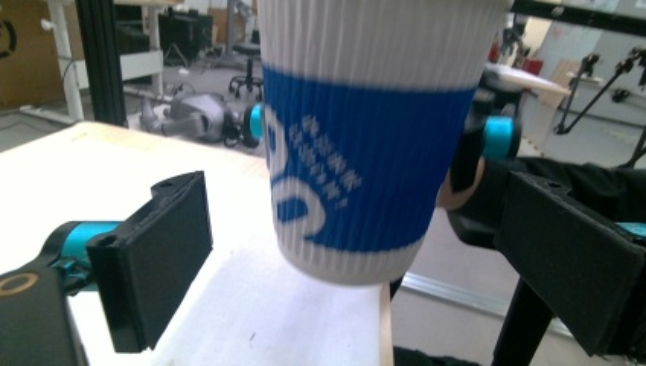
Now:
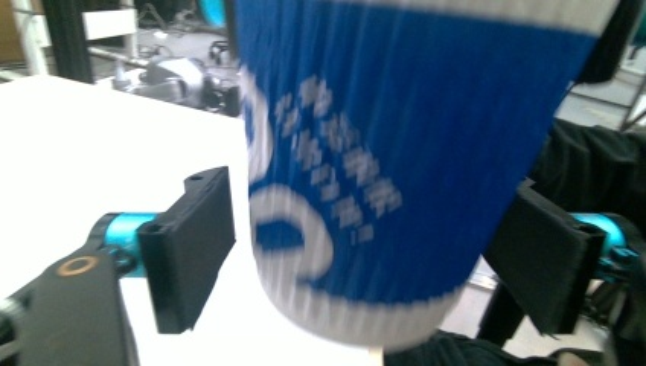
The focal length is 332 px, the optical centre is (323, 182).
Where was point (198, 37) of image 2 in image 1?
[219, 72]
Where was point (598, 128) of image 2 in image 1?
[586, 166]
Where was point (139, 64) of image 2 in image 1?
[164, 101]
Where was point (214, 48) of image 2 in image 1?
[233, 82]
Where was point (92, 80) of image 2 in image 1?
[124, 118]
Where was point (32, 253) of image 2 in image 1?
hidden
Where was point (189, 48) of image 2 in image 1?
[210, 83]
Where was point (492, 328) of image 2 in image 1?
[505, 355]
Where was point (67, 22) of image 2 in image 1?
[105, 65]
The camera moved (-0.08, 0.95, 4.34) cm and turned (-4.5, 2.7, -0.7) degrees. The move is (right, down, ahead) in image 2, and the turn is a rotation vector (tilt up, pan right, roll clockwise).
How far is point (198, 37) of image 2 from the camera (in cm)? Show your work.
Same point in image 1: (219, 72)
Lens distortion: small
With the camera's turn undone = (219, 72) rotated by (4.5, -2.7, 0.7) degrees = (200, 39)
Shift in x = 200 - 198 = 2 px, too small to triangulate
Depth ≈ 333.3 cm
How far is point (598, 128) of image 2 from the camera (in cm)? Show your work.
Same point in image 1: (586, 166)
Lens distortion: small
With the camera's turn undone = (586, 166) rotated by (4.5, -2.7, 0.7) degrees = (563, 144)
Shift in x = 563 - 598 = -35 px
Pixels from centre = 563 - 323 = 240 px
Depth = (focal length * move right - pixels from centre * move ahead) / shift = (332 * (-0.08) - 240 * 4.34) / (-35) = (-26.56 - 1041.6) / (-35) = -1068.16 / (-35) = 30.5 cm
